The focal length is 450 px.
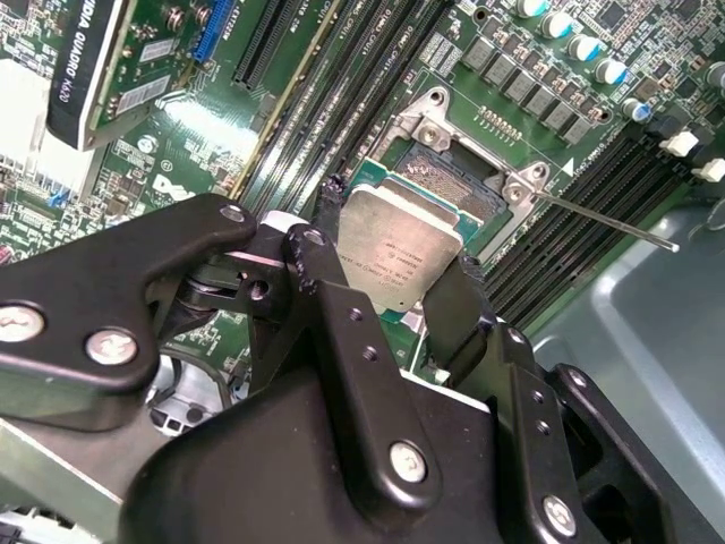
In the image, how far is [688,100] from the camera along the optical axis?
17.8 centimetres

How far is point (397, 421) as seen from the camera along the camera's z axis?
6.8 cm

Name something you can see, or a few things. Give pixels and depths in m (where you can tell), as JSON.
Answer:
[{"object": "cpu", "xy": [398, 244], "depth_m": 0.153}, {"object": "thin locking lever", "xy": [607, 219]}]

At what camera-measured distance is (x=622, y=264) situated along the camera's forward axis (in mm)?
217

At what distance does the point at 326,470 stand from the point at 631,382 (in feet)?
0.549

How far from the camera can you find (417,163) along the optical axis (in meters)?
0.192

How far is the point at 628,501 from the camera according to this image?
3.57 inches

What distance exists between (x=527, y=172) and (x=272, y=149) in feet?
0.364

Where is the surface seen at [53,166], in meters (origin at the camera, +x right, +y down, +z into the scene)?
(-0.132, -0.044, 0.190)

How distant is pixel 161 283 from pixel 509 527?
7.2 cm

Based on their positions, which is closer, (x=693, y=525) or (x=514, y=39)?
(x=693, y=525)

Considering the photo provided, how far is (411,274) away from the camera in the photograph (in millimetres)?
159

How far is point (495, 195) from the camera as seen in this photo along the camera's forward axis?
199 mm

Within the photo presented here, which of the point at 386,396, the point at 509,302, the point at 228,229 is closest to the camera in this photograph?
the point at 386,396

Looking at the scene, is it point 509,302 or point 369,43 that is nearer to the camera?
point 369,43

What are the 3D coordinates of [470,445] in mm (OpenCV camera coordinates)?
(20, 32, 82)

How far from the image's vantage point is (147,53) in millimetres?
124
